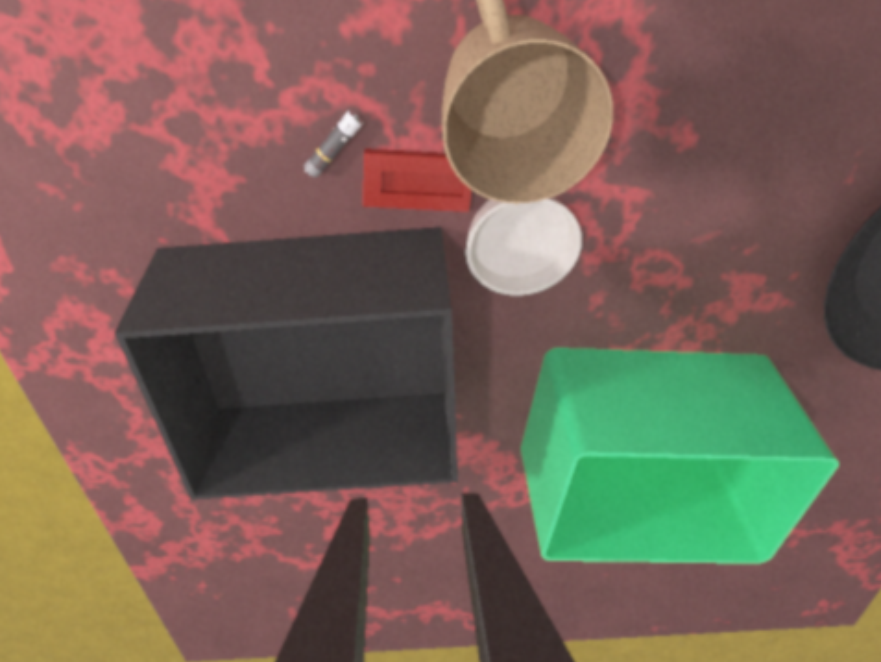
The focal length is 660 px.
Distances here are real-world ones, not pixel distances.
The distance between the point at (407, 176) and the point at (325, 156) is 0.051 metres.
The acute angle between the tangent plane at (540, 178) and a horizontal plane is 86°.
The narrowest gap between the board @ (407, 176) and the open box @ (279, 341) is 0.016 metres.
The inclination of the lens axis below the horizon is 51°.
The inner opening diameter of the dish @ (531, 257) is 0.068 metres.
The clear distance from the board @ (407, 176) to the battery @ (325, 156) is 0.011 metres.
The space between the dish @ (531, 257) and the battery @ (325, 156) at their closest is 0.091 metres.
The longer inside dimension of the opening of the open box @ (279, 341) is 0.180 metres.
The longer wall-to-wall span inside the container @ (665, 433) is 0.172 metres.
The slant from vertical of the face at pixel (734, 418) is 0°.
